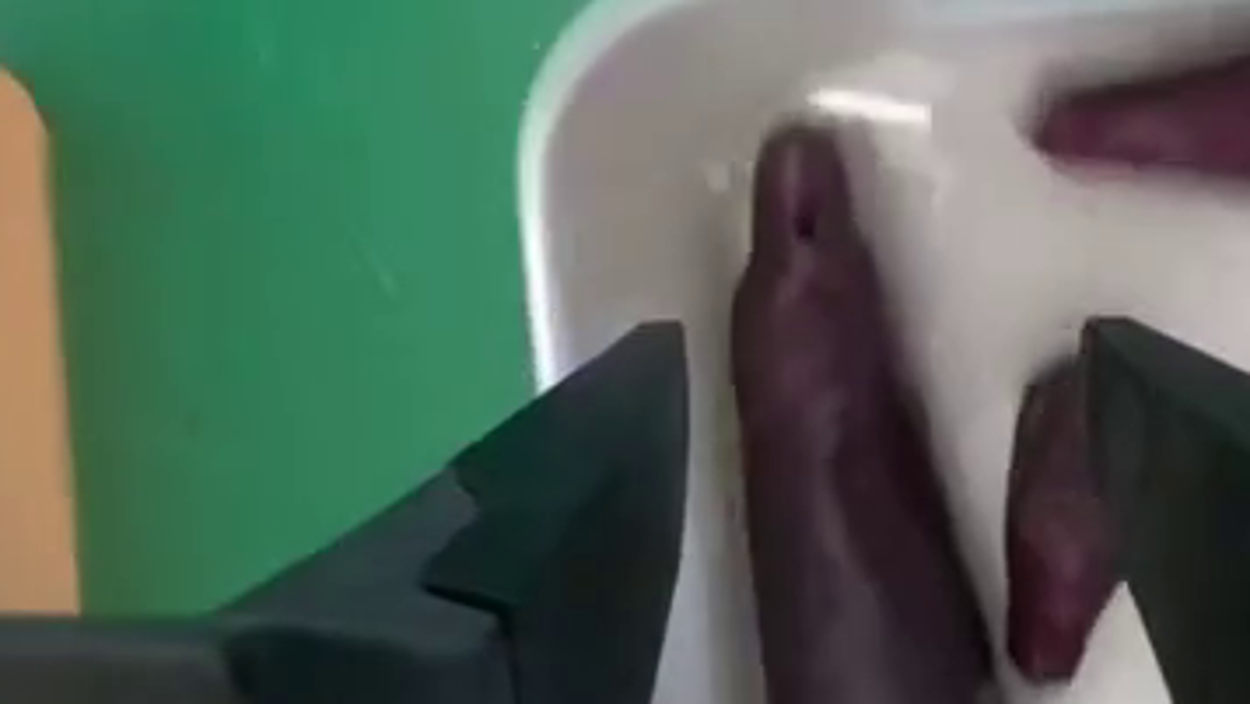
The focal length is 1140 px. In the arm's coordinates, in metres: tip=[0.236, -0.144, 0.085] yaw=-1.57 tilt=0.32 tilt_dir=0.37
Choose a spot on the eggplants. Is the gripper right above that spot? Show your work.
Eggplants: at (835, 460)
Going straight down, the gripper lands at: (897, 272)
Gap right in the image: about -0.009 m
Gap up in the image: about -0.027 m
Image right, in the arm's axes = (cos(yaw), sin(yaw)) = (cos(-1.57), sin(-1.57)) = (0.001, -1.000)
Image up, in the arm's axes = (-sin(yaw), cos(yaw)) = (1.000, 0.001)
Move = gap right * image right + gap up * image up = -0.009 * (0.001, -1.000) + (-0.027) * (1.000, 0.001) = (-0.027, 0.009) m
New position = tip + move = (0.236, -0.144) + (-0.027, 0.009) = (0.209, -0.135) m
Length of the move = sqrt((-0.027)^2 + 0.009^2) = 0.028 m
Lined up (within 0.02 m)? 0.028 >= 0.02, so no
